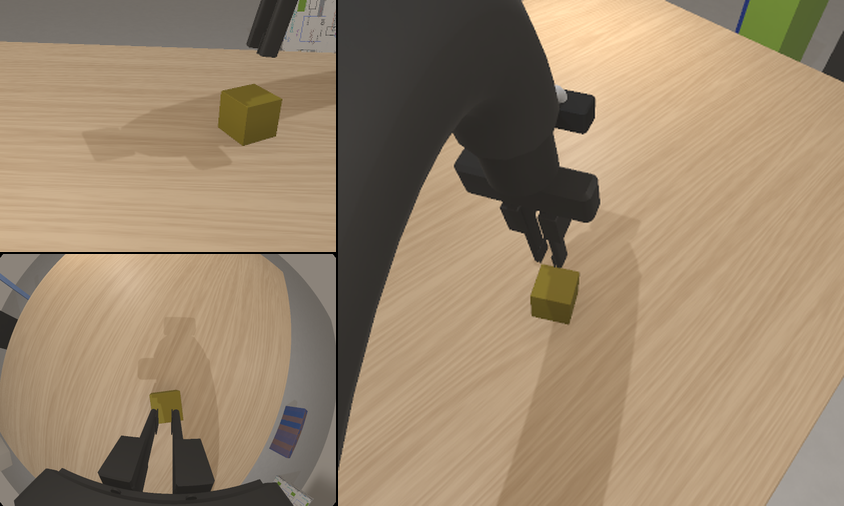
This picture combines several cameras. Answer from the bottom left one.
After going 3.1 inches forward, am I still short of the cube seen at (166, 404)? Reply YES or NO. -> NO
